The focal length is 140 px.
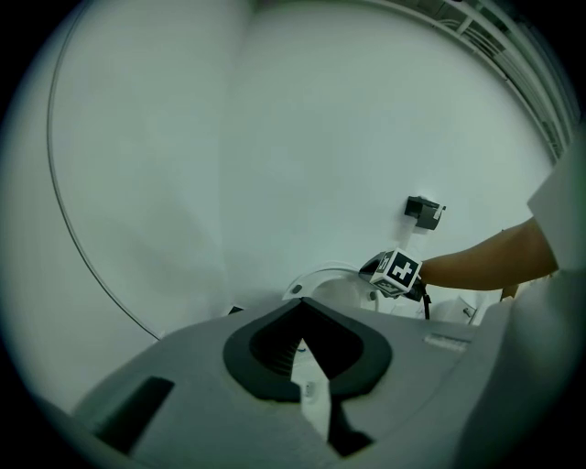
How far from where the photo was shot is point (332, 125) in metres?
0.53

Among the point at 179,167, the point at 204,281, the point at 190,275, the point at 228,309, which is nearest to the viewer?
the point at 179,167

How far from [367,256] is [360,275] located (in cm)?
37.2

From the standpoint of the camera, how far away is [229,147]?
63.7cm

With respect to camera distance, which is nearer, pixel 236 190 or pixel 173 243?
pixel 173 243

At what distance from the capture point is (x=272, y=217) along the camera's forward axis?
72.9cm

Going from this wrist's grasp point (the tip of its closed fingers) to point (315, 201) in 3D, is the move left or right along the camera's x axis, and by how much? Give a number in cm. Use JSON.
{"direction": "right", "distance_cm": 9.3}

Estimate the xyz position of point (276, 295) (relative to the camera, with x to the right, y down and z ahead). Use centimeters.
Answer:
(-12.5, 43.1, 91.3)

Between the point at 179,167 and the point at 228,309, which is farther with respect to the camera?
the point at 228,309

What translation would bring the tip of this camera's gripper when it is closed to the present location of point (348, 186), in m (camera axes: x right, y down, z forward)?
(0.246, -0.278, 0.503)

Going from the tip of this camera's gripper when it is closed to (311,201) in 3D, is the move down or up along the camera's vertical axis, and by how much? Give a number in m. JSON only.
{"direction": "up", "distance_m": 0.210}

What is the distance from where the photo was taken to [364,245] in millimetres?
693

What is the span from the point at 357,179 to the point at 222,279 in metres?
1.04

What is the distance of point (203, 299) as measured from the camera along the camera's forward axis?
0.70m

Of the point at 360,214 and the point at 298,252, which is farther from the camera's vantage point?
the point at 298,252

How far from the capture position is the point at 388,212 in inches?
24.26

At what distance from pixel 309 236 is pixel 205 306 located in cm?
76.4

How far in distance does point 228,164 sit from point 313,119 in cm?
49.5

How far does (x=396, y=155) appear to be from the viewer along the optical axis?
518 mm

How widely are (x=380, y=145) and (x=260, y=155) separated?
0.58m

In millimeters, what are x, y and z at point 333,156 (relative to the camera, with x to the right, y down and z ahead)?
(180, -359, 578)

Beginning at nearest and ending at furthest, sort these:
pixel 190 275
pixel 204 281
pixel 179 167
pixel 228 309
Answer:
pixel 179 167 → pixel 190 275 → pixel 204 281 → pixel 228 309

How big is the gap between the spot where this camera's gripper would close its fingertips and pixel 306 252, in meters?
0.66

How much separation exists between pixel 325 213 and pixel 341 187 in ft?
0.49

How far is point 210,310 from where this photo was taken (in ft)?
2.48

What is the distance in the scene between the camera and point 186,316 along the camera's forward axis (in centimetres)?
54.9

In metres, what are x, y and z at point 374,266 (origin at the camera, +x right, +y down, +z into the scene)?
(0.234, 0.096, 0.371)
